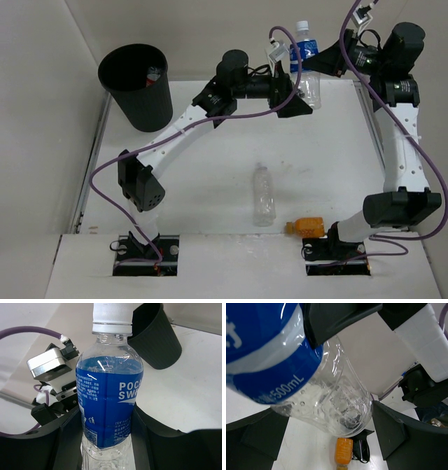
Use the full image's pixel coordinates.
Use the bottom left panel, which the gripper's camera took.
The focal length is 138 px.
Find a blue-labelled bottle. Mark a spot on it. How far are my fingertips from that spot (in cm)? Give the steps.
Where the fingertips would meet: at (106, 405), depth ≈ 14.9 cm
Blue-labelled bottle: at (108, 394), depth ≈ 9.8 cm
Forward = object depth - fingertip depth = 9.8 - 14.9 = -5.1 cm
Right of the fingertips ≈ 0.3 cm
Down from the fingertips ≈ -1.4 cm
Total distance = sqrt(forward^2 + right^2 + down^2) = sqrt((-5.1)^2 + 0.3^2 + (-1.4)^2) = 5.3 cm
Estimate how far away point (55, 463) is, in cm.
7.2
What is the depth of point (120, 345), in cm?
10.2
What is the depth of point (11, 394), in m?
0.84
